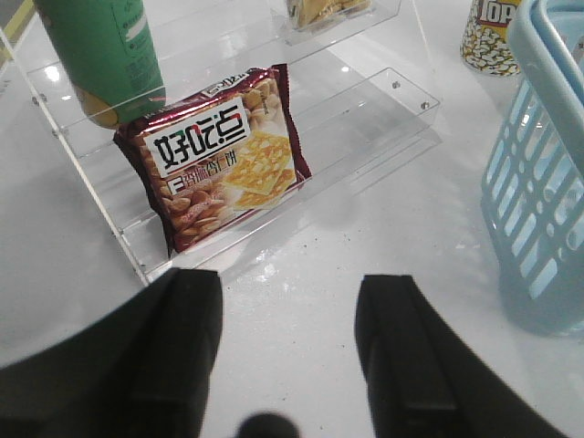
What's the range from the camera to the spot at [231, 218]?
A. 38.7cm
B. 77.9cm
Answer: A
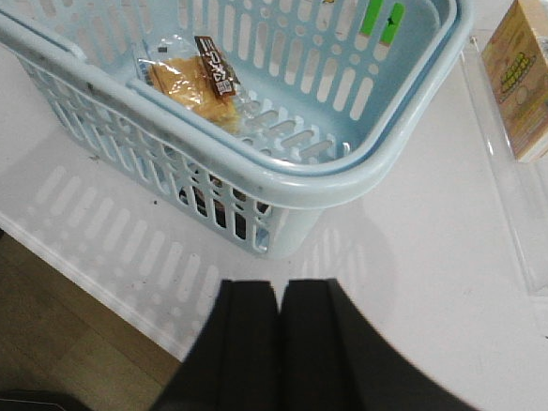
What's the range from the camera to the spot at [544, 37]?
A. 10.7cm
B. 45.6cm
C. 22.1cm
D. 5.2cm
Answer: B
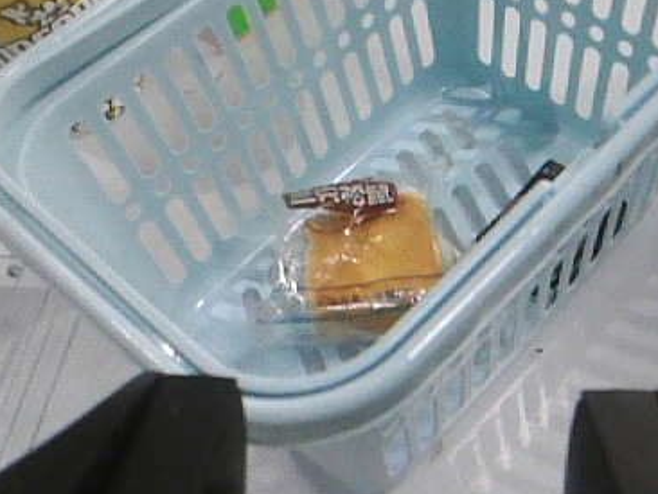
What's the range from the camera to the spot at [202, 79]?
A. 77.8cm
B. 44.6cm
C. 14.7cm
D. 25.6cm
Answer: B
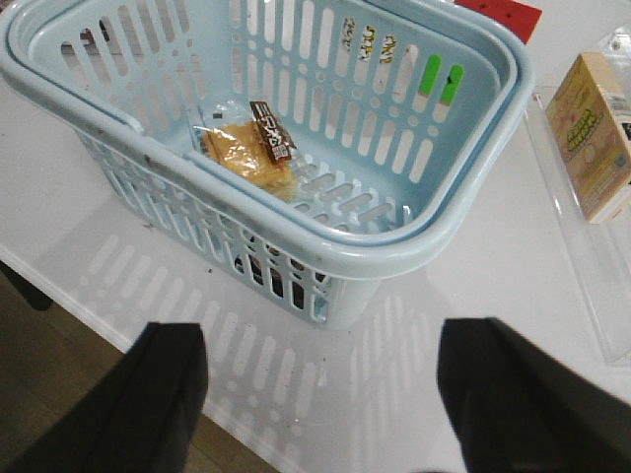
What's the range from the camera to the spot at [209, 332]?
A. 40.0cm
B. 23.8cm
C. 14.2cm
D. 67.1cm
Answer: A
